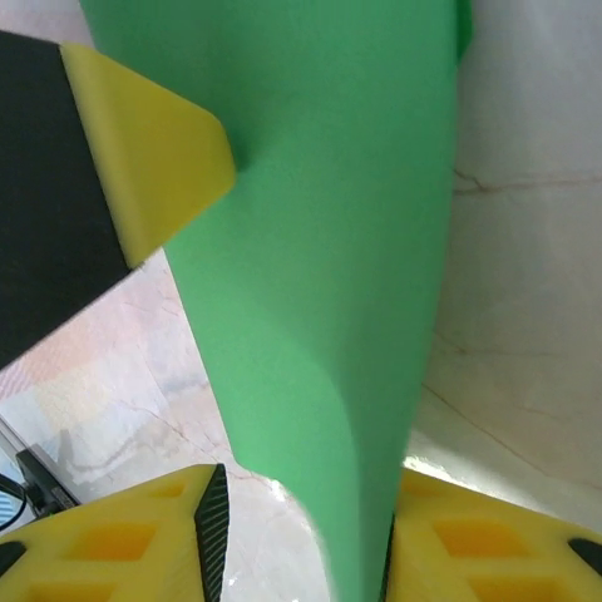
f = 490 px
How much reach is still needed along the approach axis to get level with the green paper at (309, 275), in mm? 30
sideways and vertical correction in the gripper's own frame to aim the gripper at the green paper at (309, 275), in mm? 4 to the right, 31 up
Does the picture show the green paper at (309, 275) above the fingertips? yes
